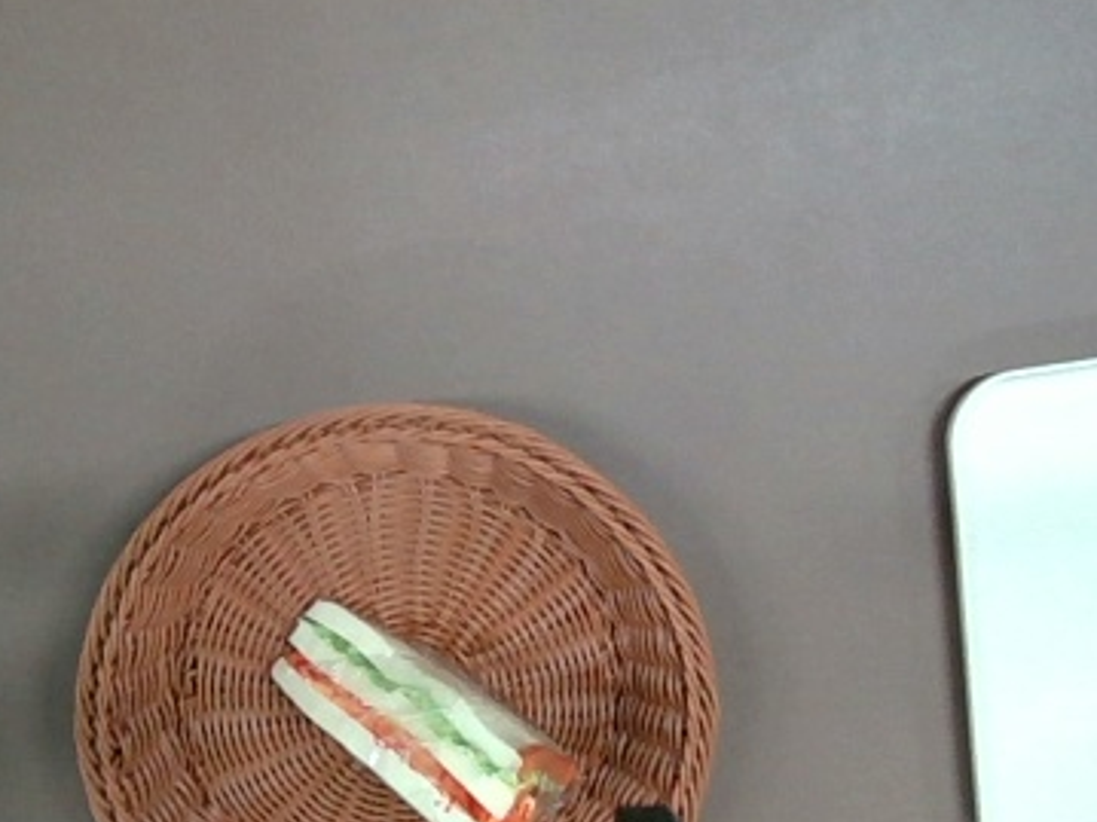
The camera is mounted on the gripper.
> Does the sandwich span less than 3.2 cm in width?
No
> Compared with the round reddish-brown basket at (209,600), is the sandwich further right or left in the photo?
Right
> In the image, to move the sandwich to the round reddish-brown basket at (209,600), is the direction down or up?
Up
